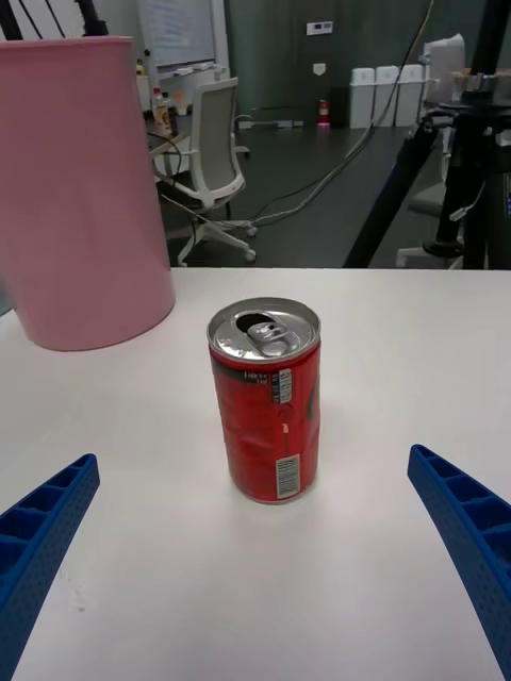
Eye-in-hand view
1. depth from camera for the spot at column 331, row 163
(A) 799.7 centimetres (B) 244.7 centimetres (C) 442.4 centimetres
(C)
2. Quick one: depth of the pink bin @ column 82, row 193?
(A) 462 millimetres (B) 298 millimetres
(B)
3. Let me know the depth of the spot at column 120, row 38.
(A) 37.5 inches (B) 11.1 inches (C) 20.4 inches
(B)
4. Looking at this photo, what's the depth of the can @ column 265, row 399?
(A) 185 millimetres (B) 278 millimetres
(A)
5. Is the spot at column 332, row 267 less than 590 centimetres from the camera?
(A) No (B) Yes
(B)
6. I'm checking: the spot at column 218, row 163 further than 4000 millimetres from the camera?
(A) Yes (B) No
(B)
